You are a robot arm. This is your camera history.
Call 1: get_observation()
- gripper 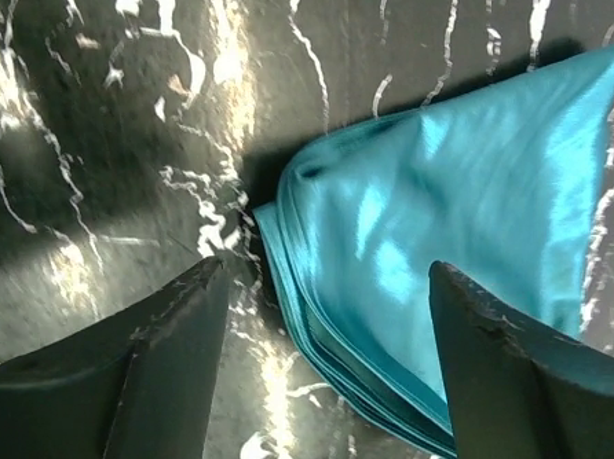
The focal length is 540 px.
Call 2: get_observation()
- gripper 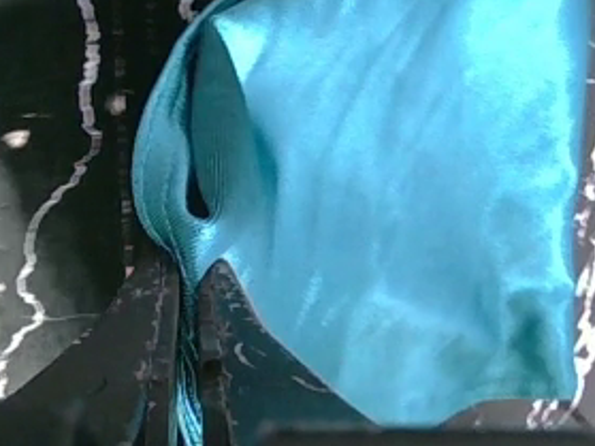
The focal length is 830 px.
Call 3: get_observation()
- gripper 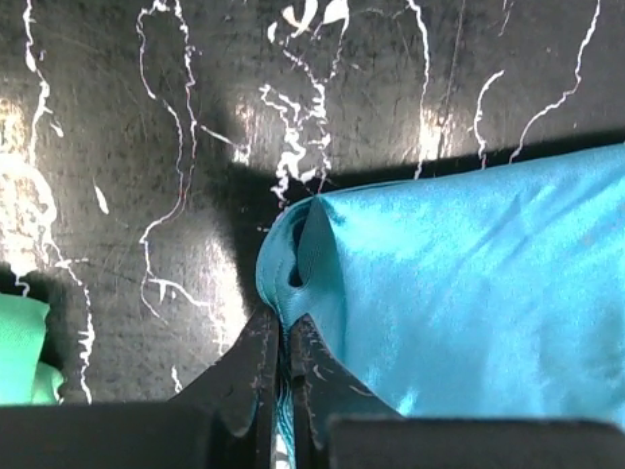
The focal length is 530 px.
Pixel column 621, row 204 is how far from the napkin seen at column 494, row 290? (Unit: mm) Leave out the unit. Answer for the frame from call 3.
62

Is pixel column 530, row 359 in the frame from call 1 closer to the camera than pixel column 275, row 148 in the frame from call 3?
Yes.

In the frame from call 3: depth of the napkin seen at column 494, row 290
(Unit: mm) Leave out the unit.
221

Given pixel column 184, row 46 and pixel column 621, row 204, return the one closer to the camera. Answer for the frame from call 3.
pixel column 184, row 46

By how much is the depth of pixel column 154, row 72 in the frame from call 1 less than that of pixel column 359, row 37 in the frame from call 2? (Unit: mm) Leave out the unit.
58

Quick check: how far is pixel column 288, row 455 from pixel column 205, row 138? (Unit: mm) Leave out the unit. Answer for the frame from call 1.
164

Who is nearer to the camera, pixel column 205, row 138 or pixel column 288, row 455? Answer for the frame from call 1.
pixel column 205, row 138

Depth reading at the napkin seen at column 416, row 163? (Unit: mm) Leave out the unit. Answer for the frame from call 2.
235

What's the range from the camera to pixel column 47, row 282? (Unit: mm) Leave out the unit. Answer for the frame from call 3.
194

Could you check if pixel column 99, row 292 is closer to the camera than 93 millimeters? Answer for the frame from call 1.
No.

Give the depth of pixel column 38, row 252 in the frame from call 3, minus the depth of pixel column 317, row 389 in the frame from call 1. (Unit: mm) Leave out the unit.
-64

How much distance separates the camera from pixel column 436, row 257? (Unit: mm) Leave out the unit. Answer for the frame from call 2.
255

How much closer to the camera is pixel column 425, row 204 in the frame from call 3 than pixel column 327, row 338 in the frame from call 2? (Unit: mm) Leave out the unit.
40

